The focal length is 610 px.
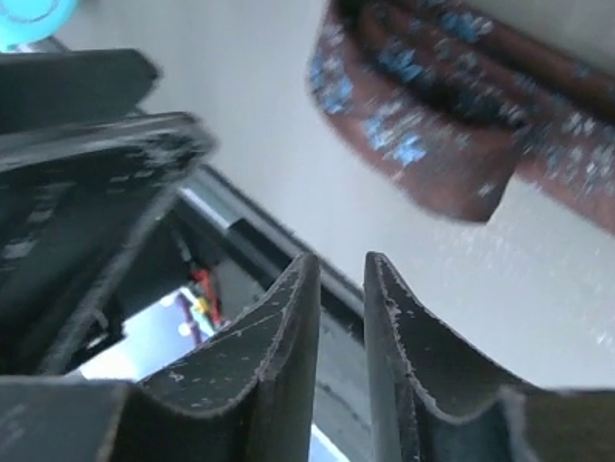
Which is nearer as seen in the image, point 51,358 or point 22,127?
point 51,358

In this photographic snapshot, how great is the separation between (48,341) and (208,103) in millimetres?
197

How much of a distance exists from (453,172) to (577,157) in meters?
0.038

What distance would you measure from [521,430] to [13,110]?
0.190 meters

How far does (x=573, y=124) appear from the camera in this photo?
16.1 centimetres

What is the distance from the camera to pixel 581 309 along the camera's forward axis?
201 mm

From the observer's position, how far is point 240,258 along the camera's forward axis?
0.378 metres

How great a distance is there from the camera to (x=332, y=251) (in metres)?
0.307

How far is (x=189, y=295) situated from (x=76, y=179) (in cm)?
33.4

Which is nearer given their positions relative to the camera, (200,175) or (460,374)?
(460,374)

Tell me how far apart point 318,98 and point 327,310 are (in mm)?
176

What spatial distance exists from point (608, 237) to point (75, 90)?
0.171 m

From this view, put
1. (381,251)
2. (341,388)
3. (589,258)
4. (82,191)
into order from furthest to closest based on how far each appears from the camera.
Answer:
(341,388)
(381,251)
(589,258)
(82,191)

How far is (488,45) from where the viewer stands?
0.173m

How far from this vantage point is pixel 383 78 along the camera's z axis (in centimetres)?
16.3

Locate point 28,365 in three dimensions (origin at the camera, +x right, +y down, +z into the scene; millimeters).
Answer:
(-67, 32, 155)

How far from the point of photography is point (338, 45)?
0.564 feet

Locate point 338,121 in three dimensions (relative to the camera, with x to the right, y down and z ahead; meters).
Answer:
(0.009, -0.032, 0.178)

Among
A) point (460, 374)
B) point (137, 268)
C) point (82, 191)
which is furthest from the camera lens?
point (137, 268)

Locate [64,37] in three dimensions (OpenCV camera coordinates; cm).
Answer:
(-17.6, -14.0, 44.3)

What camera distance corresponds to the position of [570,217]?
186 mm

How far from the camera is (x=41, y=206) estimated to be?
14.5 centimetres

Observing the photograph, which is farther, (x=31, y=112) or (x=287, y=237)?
(x=287, y=237)
